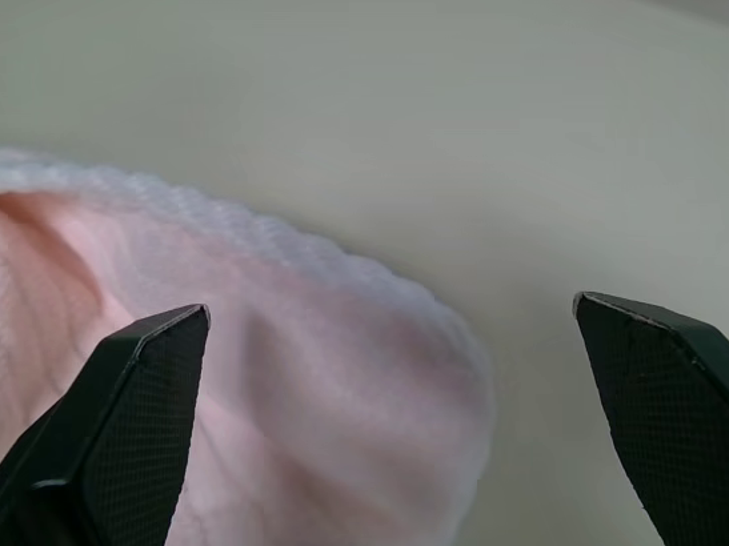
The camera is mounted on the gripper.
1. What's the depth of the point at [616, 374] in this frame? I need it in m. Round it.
0.09 meters
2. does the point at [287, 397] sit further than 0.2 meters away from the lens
No
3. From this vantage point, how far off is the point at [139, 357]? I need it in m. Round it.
0.07 meters
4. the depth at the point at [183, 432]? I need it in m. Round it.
0.08 meters
